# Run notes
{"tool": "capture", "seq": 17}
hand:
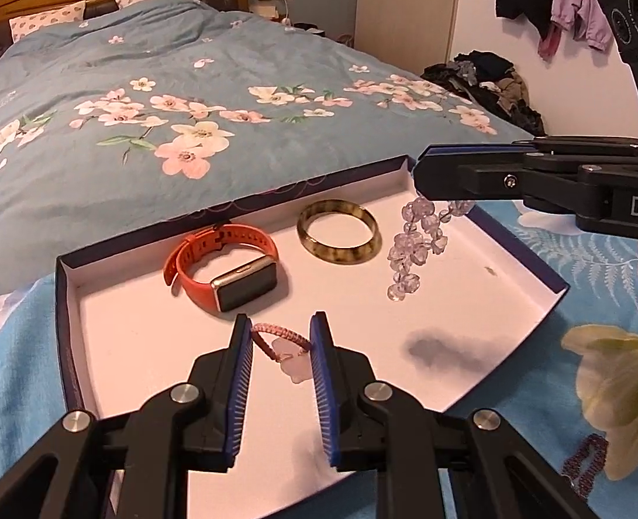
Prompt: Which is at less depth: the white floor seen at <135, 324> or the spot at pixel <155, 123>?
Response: white floor seen at <135, 324>

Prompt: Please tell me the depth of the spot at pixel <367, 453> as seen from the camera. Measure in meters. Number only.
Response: 0.071

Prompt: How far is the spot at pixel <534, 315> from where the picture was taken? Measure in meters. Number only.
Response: 0.231

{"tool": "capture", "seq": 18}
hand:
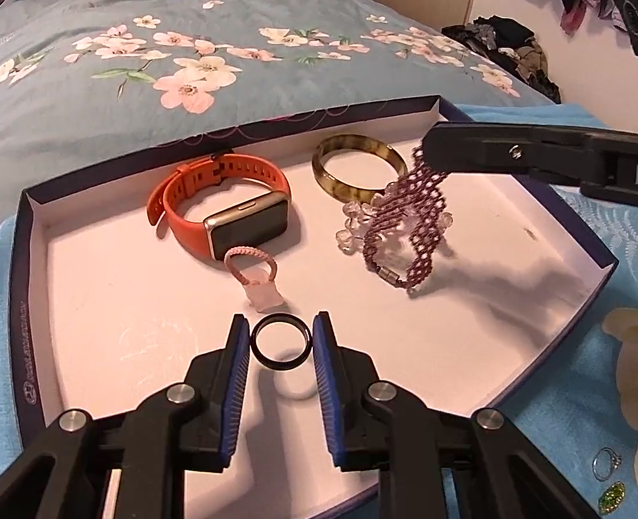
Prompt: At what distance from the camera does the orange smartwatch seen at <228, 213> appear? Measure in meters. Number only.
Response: 0.156

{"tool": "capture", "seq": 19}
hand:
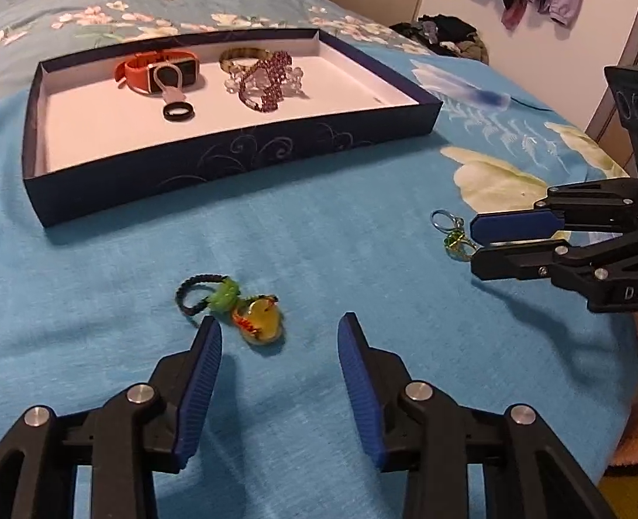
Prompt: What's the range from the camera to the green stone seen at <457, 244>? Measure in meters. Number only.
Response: 0.203

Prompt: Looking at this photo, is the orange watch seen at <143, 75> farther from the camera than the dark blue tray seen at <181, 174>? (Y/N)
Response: Y

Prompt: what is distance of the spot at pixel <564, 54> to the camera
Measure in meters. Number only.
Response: 1.141

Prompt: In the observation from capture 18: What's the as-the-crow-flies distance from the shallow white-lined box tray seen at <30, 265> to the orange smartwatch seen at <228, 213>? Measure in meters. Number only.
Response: 0.104

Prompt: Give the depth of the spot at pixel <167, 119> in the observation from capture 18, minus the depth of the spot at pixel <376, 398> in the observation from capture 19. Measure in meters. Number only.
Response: 0.263

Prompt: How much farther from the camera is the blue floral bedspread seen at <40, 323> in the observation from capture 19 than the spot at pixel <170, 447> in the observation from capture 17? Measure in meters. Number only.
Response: 0.055

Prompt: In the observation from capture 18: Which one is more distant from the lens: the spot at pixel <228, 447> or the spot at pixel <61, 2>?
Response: spot at pixel <61, 2>

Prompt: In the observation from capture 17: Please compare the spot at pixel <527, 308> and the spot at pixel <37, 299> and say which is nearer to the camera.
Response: spot at pixel <37, 299>

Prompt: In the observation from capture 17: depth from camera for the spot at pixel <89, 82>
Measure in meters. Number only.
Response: 0.635

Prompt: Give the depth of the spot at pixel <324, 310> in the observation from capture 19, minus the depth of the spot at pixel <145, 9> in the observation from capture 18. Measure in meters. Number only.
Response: -0.496

